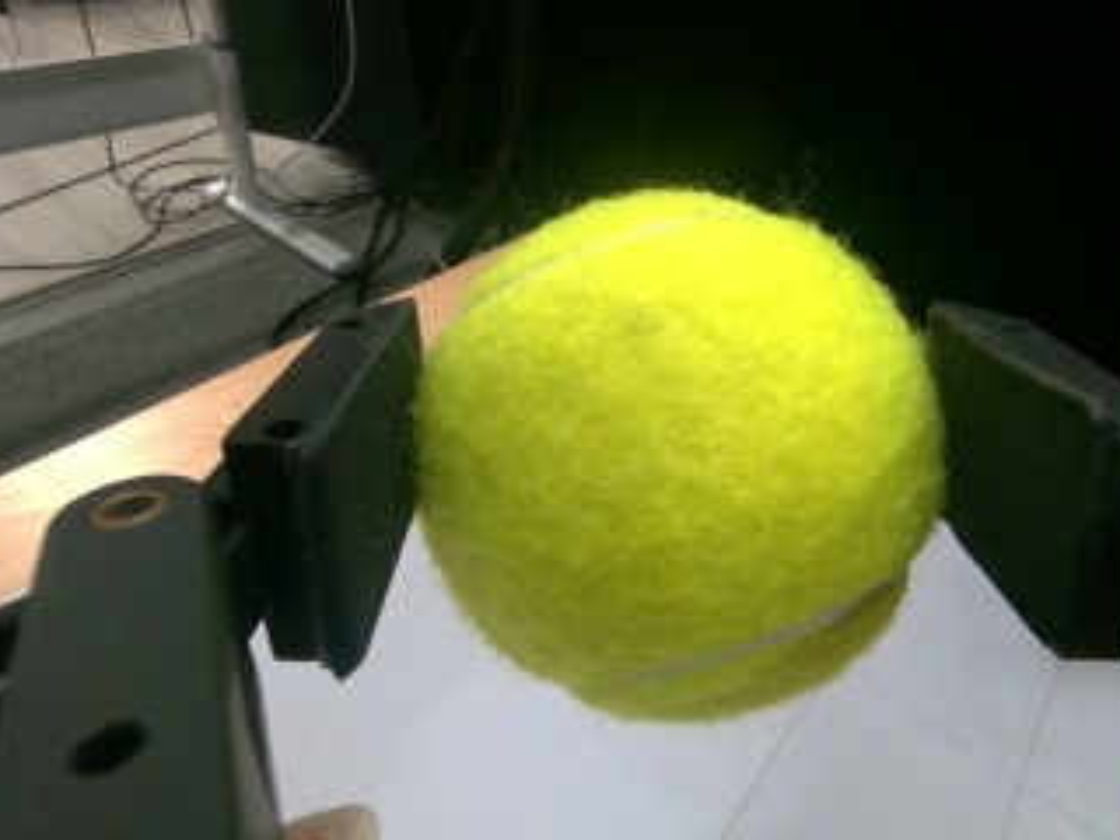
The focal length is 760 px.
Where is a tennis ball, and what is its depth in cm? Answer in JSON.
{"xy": [680, 425], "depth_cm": 8.6}
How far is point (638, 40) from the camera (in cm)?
137.1
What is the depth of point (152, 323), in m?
1.55
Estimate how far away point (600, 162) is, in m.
1.55
